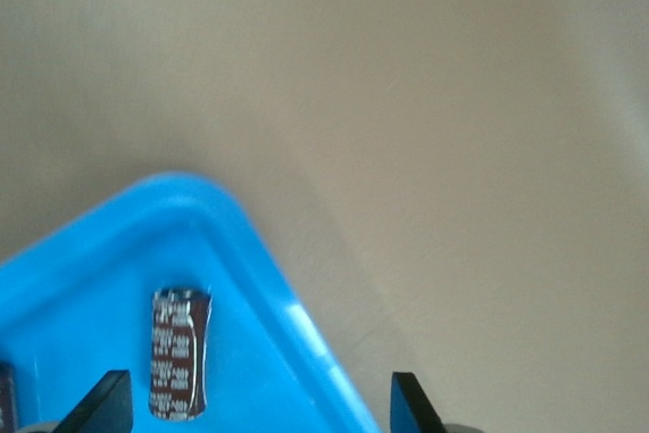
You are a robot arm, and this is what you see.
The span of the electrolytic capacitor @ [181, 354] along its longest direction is 6.6 centimetres.
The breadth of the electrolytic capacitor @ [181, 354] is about 2.6 centimetres.
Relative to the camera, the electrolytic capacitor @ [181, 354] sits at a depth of 21.6 centimetres.
